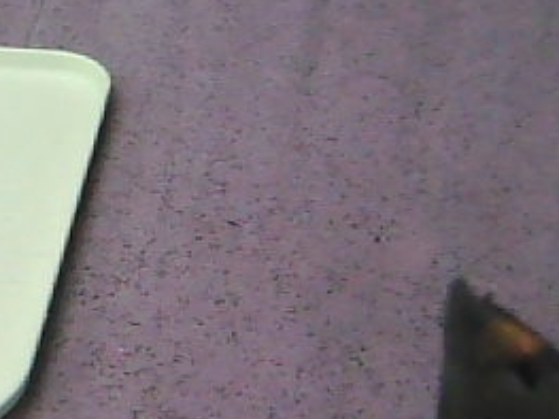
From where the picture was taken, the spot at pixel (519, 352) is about 0.10 metres away.
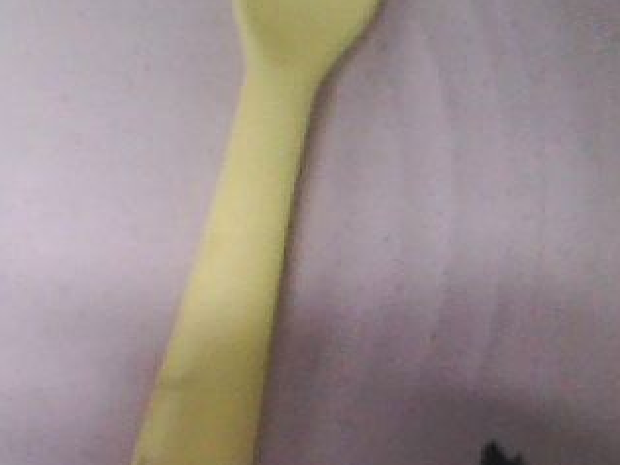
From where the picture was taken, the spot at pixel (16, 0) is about 0.17 metres away.
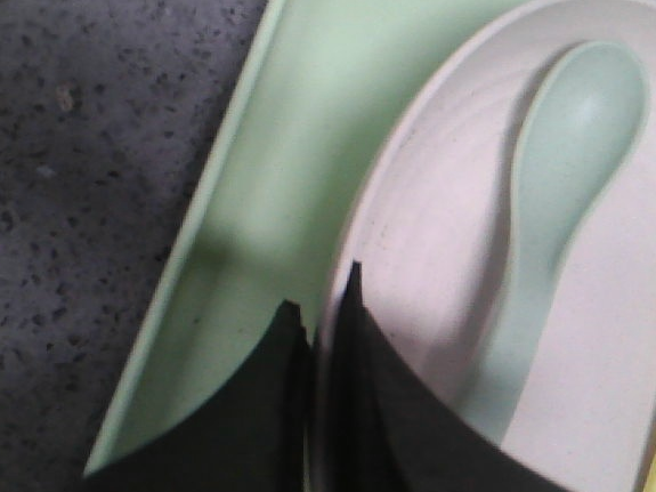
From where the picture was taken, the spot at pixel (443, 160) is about 0.16 metres away.
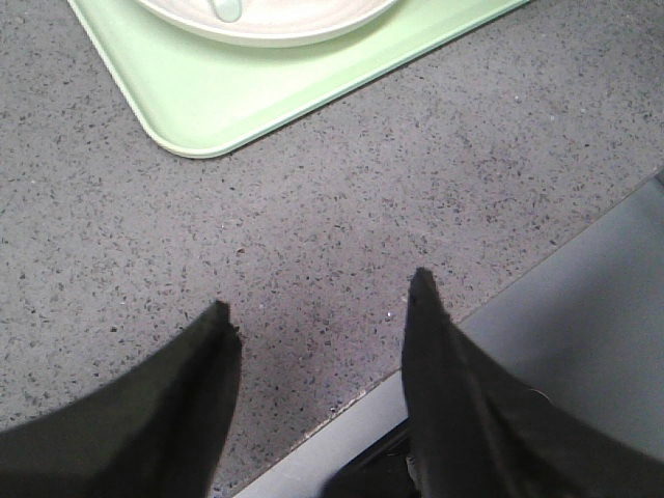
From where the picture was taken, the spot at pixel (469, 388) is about 0.09 metres away.
